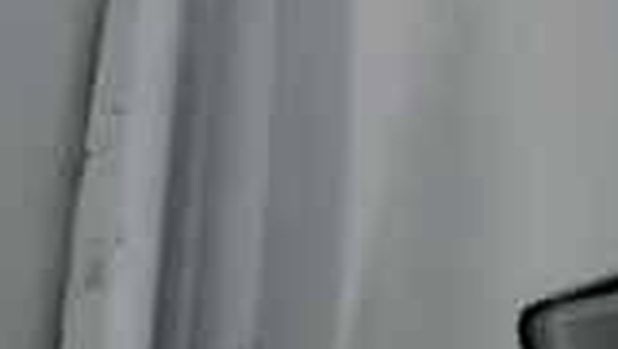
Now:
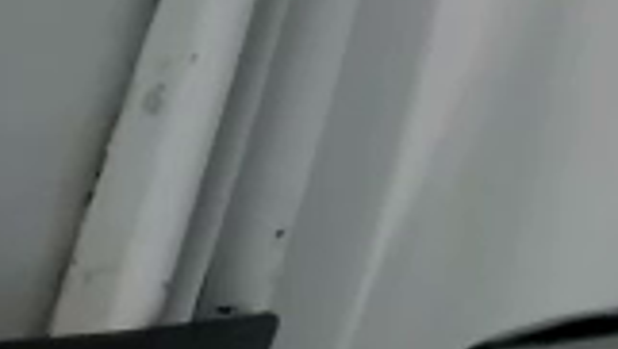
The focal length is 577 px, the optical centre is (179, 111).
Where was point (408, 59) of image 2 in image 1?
[334, 146]
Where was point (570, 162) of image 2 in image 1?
[503, 215]
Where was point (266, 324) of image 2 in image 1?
out of view
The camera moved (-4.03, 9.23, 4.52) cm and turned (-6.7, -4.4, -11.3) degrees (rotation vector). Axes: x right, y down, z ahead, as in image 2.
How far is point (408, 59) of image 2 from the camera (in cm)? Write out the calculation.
Same point in image 1: (334, 146)
Lens distortion: too large to triangulate
Depth by eye: about 90.2 cm
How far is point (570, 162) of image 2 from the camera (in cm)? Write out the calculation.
Same point in image 1: (503, 215)
Lens distortion: too large to triangulate
Depth by eye: about 75.6 cm
